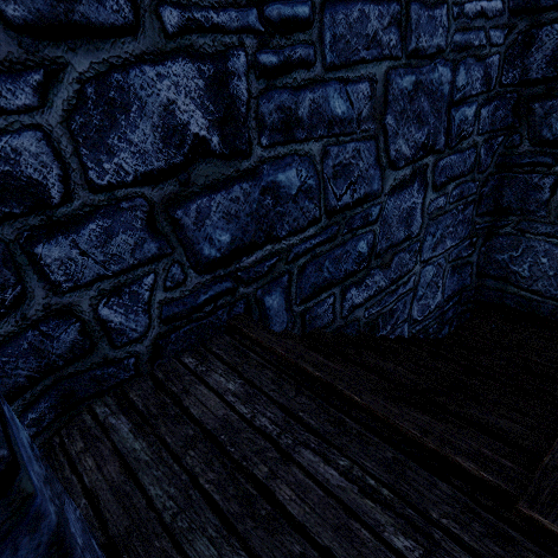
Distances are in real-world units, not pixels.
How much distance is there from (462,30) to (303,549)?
4424 millimetres

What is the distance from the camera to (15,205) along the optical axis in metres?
1.76

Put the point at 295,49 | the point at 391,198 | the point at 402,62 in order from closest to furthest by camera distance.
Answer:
the point at 295,49
the point at 402,62
the point at 391,198

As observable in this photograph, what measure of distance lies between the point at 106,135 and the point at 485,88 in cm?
419

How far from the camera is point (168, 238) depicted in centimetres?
233

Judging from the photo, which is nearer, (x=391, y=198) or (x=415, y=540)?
(x=415, y=540)

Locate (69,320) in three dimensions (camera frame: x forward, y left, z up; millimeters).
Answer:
(2041, 1167, -238)

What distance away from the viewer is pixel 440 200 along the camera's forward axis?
14.8ft

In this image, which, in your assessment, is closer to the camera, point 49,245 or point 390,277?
point 49,245

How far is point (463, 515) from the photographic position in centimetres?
137

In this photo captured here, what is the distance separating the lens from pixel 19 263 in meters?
1.82

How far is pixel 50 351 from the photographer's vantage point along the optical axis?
201 centimetres

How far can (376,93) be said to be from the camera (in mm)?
3250

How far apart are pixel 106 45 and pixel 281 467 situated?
211 centimetres

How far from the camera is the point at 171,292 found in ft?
7.99

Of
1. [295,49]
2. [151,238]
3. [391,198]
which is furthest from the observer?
[391,198]

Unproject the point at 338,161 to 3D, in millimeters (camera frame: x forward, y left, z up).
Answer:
(3171, -465, 921)

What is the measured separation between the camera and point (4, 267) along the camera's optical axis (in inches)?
70.0

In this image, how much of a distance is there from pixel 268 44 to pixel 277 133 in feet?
1.63

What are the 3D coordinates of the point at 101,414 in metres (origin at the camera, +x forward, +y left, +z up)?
(1.97, 0.97, -0.74)

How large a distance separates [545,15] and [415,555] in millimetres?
5385

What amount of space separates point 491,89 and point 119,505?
5251mm

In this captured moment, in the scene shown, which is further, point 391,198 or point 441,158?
point 441,158
